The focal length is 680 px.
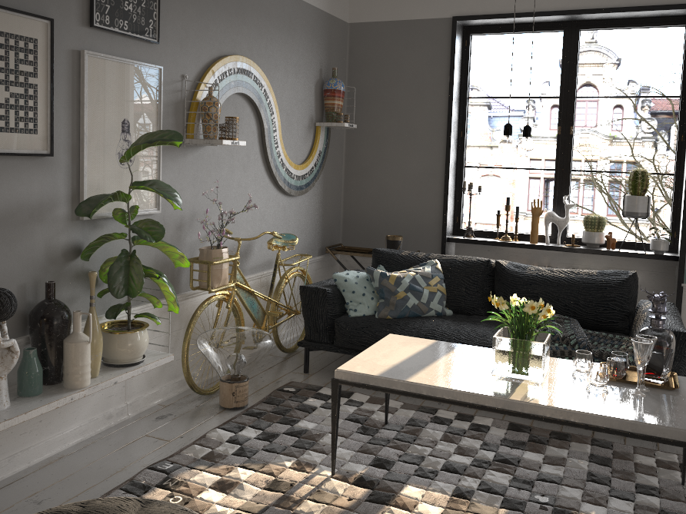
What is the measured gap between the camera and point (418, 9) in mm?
5631

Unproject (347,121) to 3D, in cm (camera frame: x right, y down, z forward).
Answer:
(3, -110, 545)

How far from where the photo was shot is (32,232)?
2.99 metres

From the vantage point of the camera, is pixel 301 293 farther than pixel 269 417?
Yes

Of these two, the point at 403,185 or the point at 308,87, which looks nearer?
the point at 308,87

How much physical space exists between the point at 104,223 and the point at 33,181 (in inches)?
19.5

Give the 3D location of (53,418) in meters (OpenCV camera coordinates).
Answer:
(-1.36, 0.76, 3.23)

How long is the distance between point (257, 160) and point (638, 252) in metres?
2.96

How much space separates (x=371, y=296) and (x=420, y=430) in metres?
1.12

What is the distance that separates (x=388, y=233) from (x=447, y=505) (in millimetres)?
3327

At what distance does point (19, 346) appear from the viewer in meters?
3.00

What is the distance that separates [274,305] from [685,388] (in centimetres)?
261

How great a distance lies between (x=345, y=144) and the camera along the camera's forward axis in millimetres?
6041

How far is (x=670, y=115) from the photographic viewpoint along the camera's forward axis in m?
32.5

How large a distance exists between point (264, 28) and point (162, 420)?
2.66 m

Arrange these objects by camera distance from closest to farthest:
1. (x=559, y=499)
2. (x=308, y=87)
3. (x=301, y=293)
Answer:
(x=559, y=499), (x=301, y=293), (x=308, y=87)

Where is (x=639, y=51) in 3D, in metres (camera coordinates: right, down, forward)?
(14.34, -9.97, 32.62)

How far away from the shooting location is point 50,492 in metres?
2.88

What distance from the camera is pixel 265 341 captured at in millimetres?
3792

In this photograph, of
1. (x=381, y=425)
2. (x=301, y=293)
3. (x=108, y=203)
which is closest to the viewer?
(x=108, y=203)

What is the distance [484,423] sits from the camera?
3.77m

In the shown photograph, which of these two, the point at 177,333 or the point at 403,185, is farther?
the point at 403,185

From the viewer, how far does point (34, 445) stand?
10.3ft
